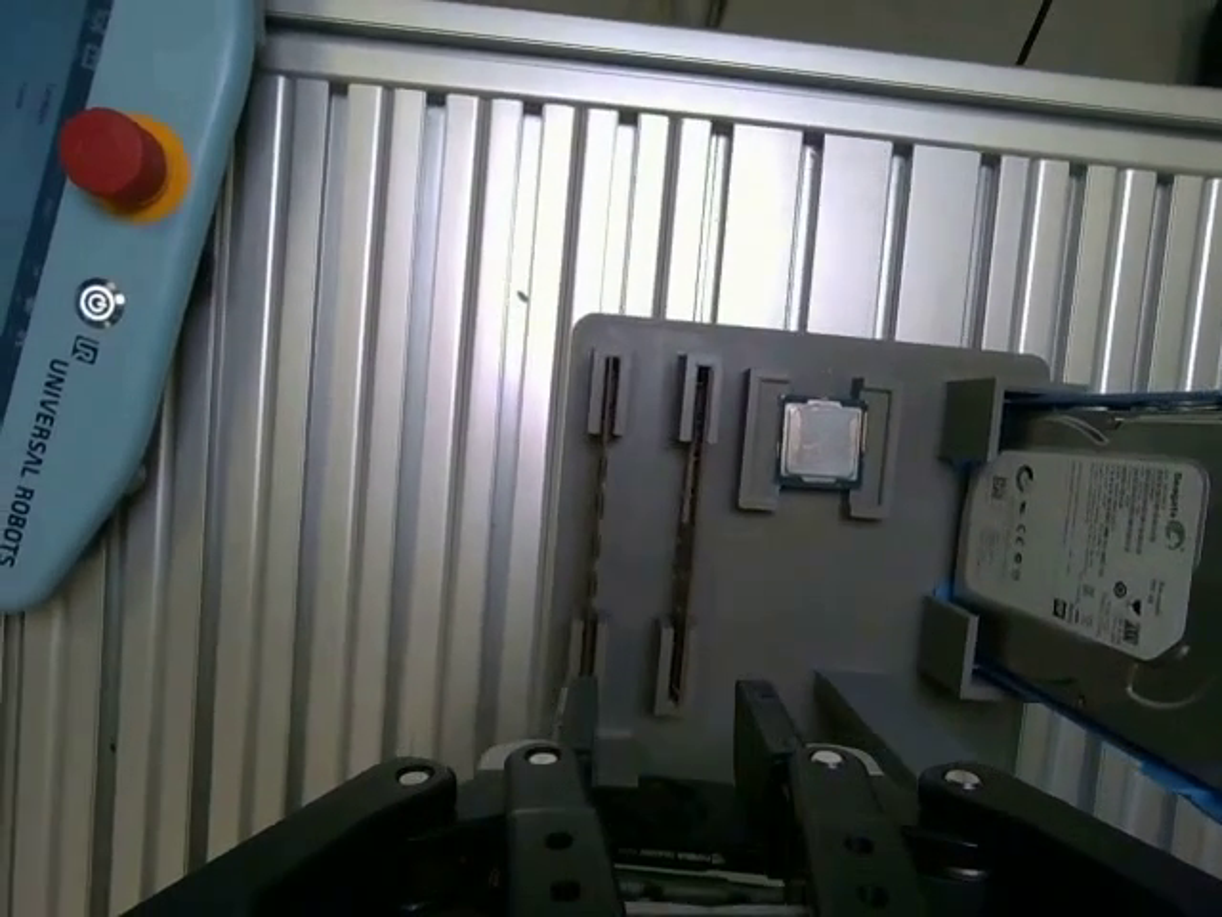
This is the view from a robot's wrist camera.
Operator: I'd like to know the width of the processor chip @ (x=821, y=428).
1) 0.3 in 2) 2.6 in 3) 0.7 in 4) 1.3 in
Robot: 4)
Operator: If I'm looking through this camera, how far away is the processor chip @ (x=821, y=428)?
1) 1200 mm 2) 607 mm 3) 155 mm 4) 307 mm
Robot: 4)
